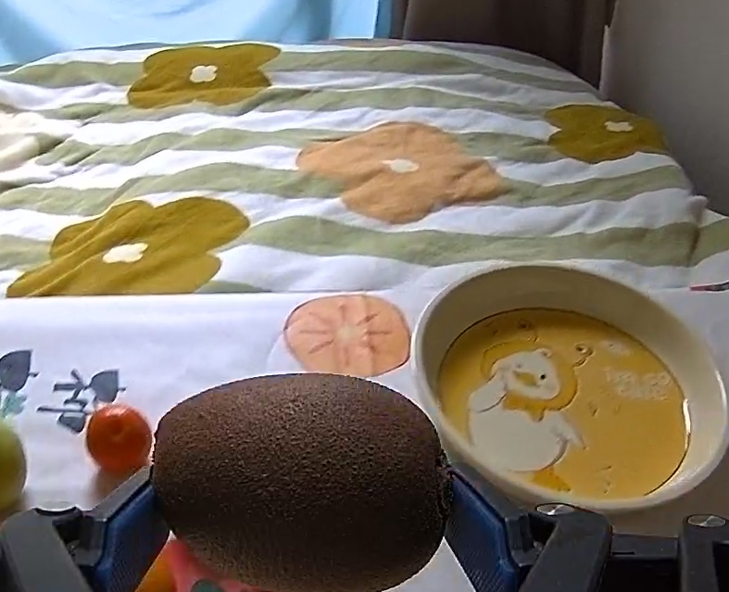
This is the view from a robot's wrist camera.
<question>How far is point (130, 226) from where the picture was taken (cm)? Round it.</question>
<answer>About 84 cm.</answer>
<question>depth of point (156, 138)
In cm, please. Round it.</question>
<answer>104 cm from the camera.</answer>
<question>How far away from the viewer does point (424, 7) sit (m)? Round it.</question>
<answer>Estimated at 1.48 m.</answer>
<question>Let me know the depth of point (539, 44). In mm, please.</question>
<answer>I'd estimate 1549 mm.</answer>
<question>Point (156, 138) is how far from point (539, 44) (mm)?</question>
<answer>approx 977 mm</answer>
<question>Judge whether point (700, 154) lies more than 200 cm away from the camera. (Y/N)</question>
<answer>N</answer>
